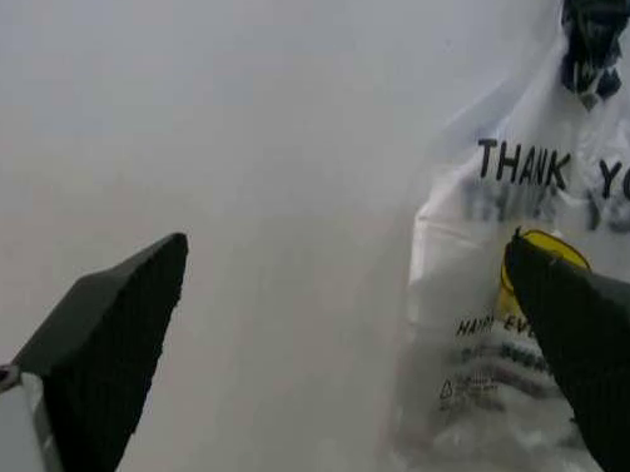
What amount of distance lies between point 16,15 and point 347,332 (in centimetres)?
43.9

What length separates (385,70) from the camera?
427 mm

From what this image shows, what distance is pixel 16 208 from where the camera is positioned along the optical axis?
18.14 inches

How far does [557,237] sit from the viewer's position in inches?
17.48

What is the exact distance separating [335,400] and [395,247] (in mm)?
165

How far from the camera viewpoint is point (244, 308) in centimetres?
48.4

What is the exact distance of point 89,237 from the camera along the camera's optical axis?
0.47 metres

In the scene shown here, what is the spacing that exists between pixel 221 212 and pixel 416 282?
22.2 cm

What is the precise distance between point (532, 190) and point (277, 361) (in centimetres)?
32.2

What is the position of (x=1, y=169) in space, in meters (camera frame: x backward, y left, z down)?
(-0.452, 0.351, -0.056)

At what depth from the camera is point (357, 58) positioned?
0.42 metres

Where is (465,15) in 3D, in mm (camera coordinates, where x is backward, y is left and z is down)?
(-416, -153, -167)

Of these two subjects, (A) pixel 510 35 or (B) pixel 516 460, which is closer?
(A) pixel 510 35

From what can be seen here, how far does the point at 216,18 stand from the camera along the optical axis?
1.370 feet

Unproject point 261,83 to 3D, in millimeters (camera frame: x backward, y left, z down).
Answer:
(-431, 56, -121)

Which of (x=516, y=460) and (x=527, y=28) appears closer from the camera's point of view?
(x=527, y=28)

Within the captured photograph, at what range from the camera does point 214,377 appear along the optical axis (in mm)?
504

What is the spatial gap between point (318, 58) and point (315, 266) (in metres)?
0.17

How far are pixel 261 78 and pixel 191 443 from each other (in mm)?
357

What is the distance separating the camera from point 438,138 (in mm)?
441
